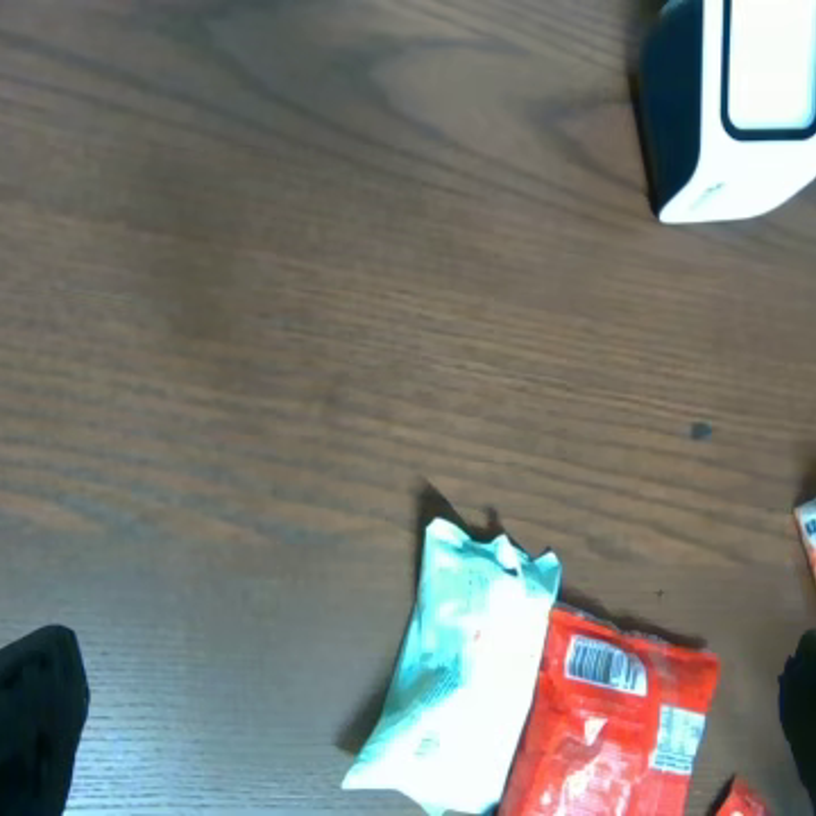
Q1. Along the direction of approach, how far does the red snack bag at pixel (626, 683) lie ahead of the tips (meters)? Just the number.
A1. 0.197

Q2. Lateral shift needed to align the end effector with the red snack bag at pixel (626, 683) (meters)? Just the number. Use signs: + is left.
A2. -0.099

Q3. In the camera's picture, would you move the gripper up or down to point at the red snack bag at pixel (626, 683)?
A3. down

